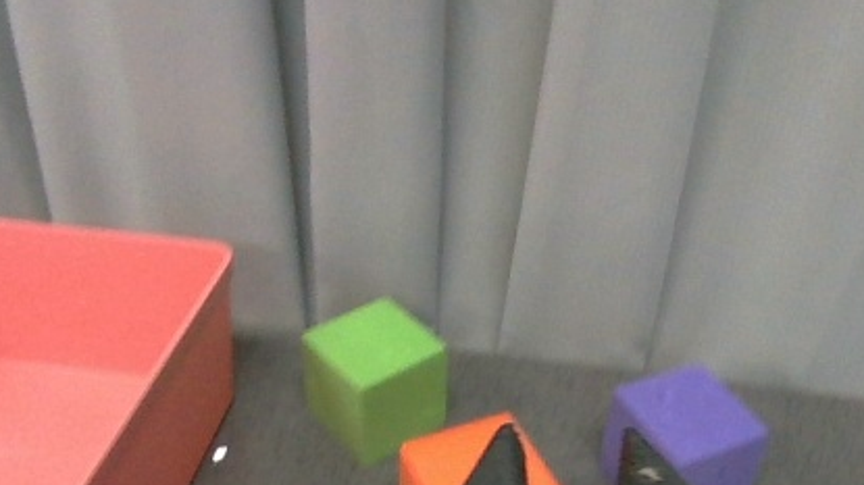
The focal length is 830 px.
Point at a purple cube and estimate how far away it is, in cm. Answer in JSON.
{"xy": [690, 417], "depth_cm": 44.1}
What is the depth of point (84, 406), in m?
0.50
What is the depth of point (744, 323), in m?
0.53
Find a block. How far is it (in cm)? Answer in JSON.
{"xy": [375, 369], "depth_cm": 46.0}
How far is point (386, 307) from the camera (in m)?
0.51
